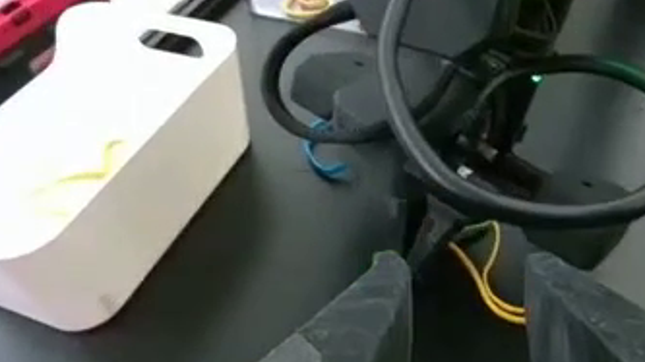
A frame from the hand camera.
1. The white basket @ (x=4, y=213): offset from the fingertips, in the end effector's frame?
left by 10.3 inches; down by 4.0 inches; forward by 10.0 inches
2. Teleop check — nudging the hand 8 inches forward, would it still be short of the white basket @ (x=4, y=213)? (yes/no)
yes
